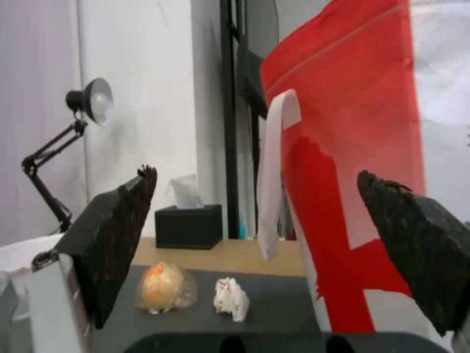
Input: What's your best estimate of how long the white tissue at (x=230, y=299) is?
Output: 6.2 cm.
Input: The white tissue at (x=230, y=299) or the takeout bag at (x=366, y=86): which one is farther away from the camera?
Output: The white tissue.
